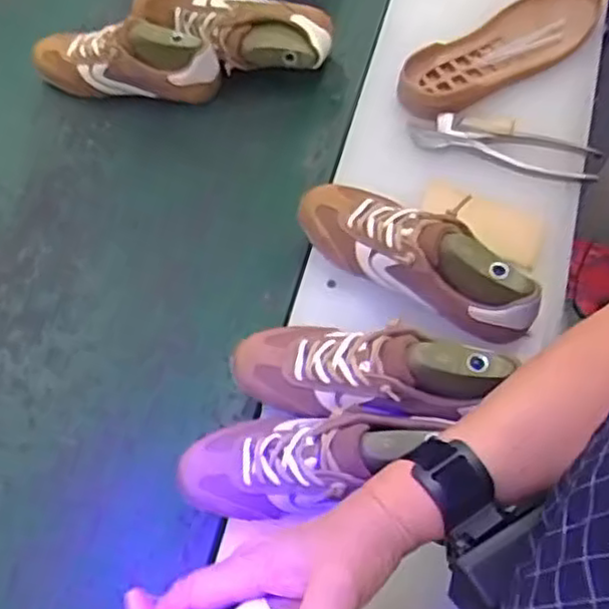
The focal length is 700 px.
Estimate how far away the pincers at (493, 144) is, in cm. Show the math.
Endpoints: (408, 125), (597, 175)
Actual size ≈ 20.0 cm
Size in pixels = √((597 - 408)² + (175 - 125)²) = 196 px
Depth = focal length · actual size / size in pixels = 700 · 20.0 / 196 = 71.4 cm
